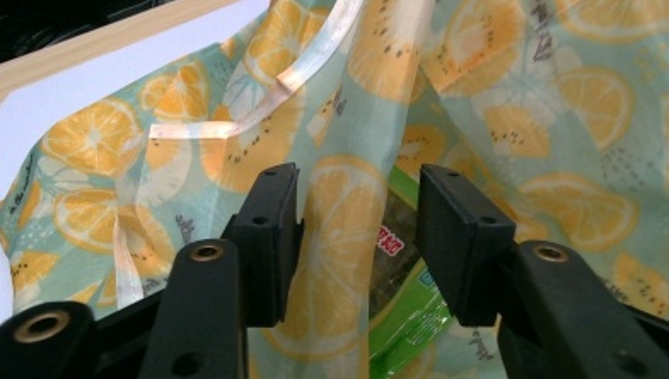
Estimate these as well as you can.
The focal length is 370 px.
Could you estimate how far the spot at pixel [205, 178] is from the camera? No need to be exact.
around 14 centimetres

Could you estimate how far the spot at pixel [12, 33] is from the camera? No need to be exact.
around 150 centimetres

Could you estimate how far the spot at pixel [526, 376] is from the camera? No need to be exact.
around 6 centimetres

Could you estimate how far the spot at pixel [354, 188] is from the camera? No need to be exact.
around 9 centimetres

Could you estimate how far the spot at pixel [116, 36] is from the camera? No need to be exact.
around 40 centimetres

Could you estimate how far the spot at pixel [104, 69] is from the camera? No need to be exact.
around 33 centimetres

